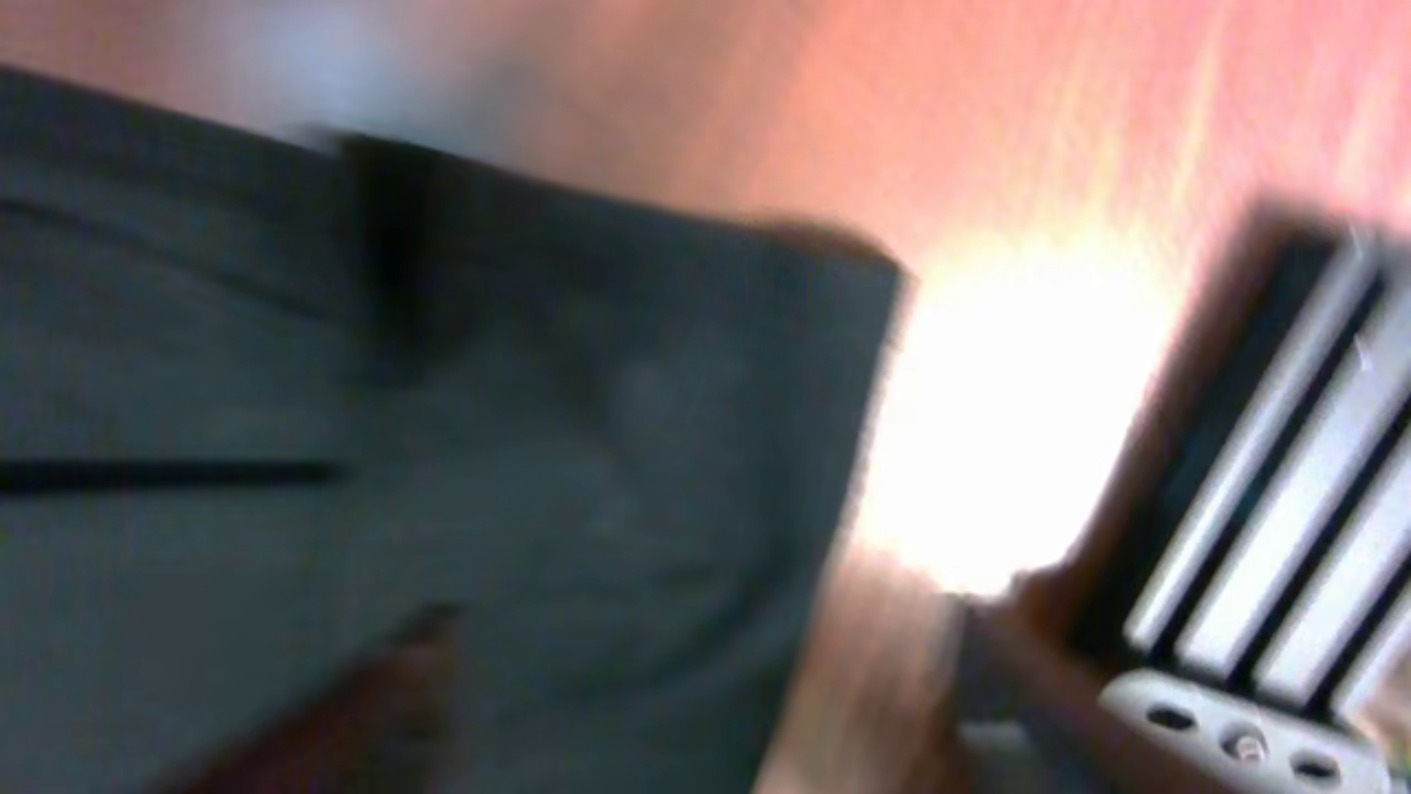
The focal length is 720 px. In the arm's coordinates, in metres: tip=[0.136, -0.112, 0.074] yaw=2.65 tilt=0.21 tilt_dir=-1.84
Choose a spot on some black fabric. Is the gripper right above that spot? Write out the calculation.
Black fabric: at (561, 365)
Going straight down, the gripper lands at: (716, 453)
Error right in the image ≈ -0.039 m
Error up in the image ≈ 0.022 m
Image right, in the arm's axes = (cos(yaw), sin(yaw)) = (cos(2.65), sin(2.65)) = (-0.882, 0.472)
Image up, in the arm's axes = (-sin(yaw), cos(yaw)) = (-0.472, -0.882)
Move = error right * image right + error up * image up = -0.039 * (-0.882, 0.472) + 0.022 * (-0.472, -0.882) = (0.024, -0.038) m
Target = tip + move = (0.136, -0.112) + (0.024, -0.038) = (0.160, -0.150) m
Length of the move = sqrt(0.024^2 + (-0.038)^2) = 0.045 m
Lined up (within 0.02 m)? 0.045 >= 0.02, so no
